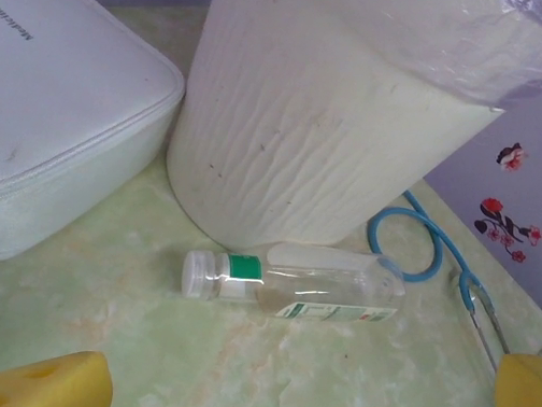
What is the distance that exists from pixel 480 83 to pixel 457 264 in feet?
1.276

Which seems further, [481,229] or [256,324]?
[481,229]

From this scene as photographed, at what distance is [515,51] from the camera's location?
216 mm

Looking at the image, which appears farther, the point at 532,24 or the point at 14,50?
the point at 14,50

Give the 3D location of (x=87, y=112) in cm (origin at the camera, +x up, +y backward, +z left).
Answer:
(6.6, -31.8, 13.3)

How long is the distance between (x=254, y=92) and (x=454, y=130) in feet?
0.448

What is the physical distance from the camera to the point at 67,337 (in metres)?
0.307

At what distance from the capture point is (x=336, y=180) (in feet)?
1.023

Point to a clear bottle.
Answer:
(295, 286)

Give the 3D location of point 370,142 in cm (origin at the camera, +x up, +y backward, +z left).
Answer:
(4.0, -27.7, -6.6)

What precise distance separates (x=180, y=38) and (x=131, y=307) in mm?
390

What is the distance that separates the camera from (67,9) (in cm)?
37.2

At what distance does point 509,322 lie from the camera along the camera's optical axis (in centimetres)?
54.1

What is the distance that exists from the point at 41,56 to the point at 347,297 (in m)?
0.312

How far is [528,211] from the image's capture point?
62.9 cm

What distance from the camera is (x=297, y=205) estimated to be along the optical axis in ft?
1.116

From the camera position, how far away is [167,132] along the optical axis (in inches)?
16.17

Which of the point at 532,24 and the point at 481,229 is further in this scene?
the point at 481,229
